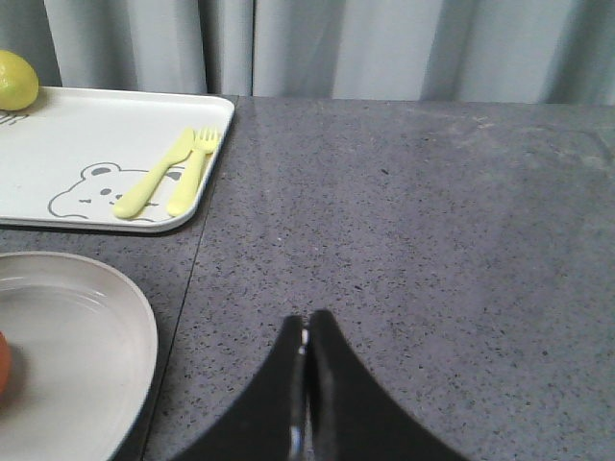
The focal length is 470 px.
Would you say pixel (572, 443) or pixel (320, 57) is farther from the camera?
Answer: Pixel (320, 57).
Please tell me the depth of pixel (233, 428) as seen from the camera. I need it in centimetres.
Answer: 6.9 cm.
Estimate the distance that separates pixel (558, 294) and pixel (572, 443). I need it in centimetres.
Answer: 12.4 cm.
